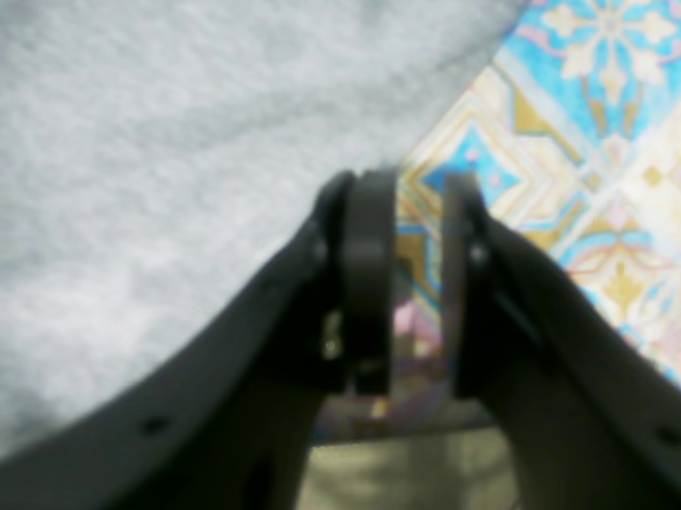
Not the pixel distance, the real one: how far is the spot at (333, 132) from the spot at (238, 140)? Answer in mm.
34 millimeters

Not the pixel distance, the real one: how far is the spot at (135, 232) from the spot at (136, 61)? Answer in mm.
59 millimeters

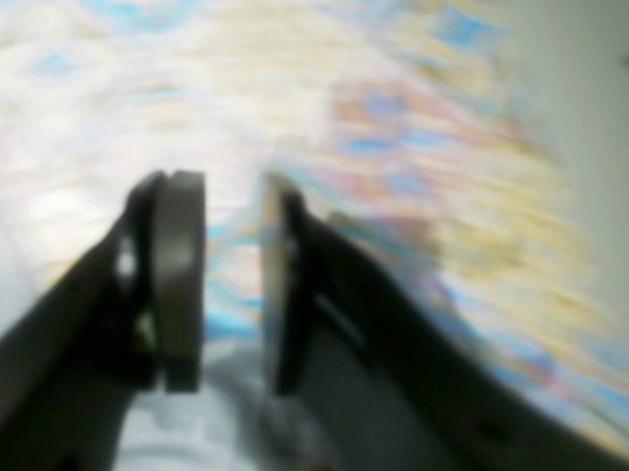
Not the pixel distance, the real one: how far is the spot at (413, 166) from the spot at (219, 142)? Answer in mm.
109 millimeters

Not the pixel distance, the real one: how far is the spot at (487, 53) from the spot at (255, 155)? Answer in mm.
157 millimeters

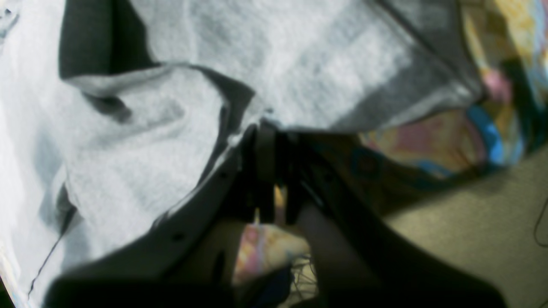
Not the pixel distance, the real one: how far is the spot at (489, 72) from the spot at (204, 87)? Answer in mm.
120 millimeters

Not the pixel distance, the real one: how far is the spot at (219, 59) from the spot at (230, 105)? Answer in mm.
22 millimeters

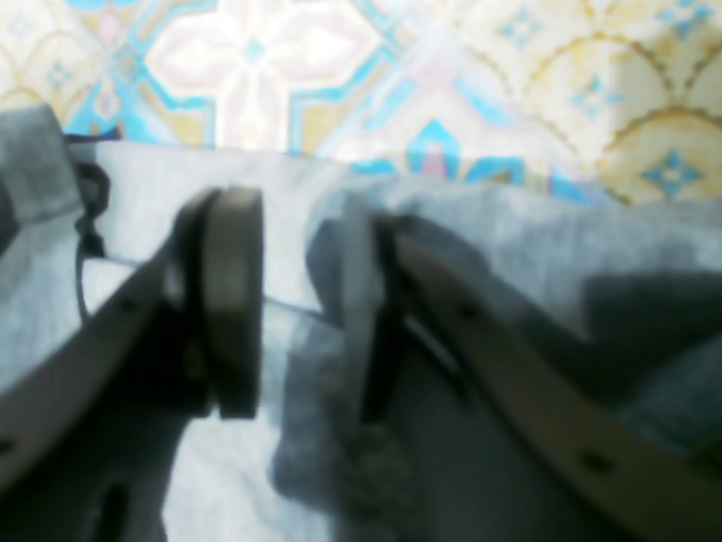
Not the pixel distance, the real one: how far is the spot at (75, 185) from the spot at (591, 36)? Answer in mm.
173 millimeters

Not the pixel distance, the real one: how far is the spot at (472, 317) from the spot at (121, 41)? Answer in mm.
183 millimeters

